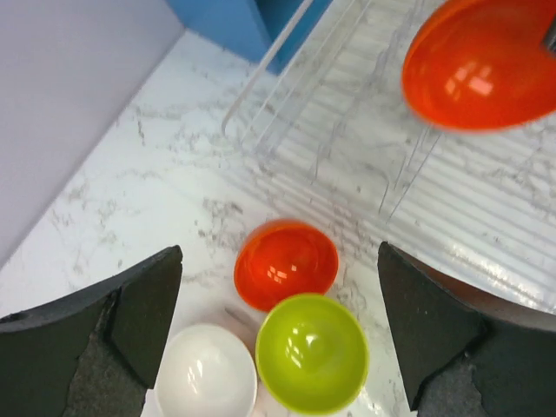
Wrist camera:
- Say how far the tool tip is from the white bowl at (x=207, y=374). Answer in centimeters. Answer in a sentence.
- I estimate 31.4 centimeters.
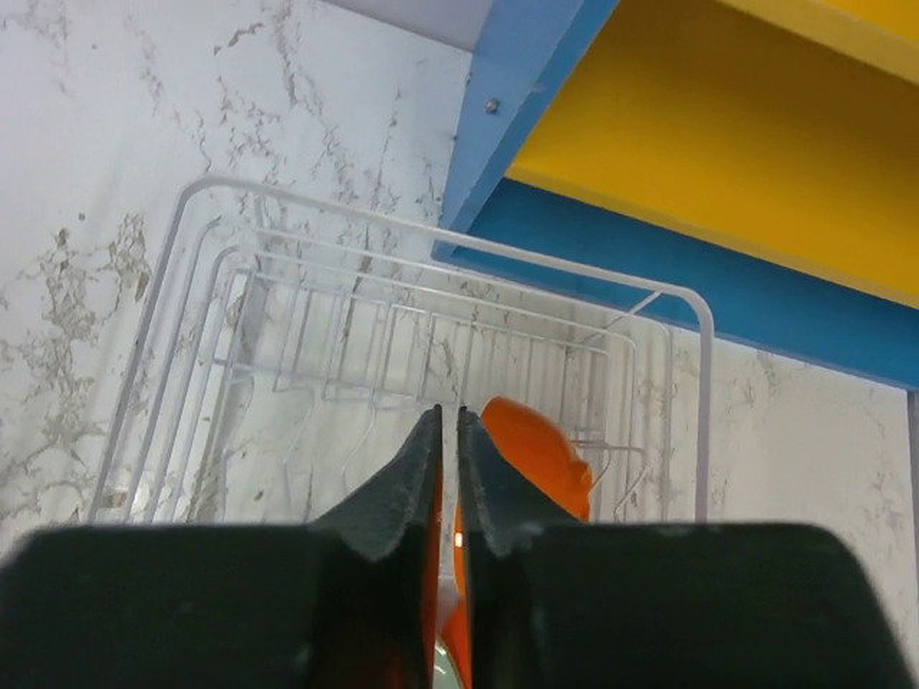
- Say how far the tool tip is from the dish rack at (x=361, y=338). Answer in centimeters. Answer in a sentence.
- I estimate 26.0 centimeters.
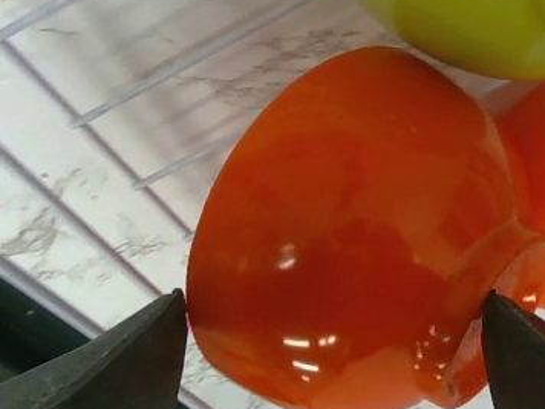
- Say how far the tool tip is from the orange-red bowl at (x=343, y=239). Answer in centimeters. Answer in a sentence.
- I estimate 2.9 centimeters.
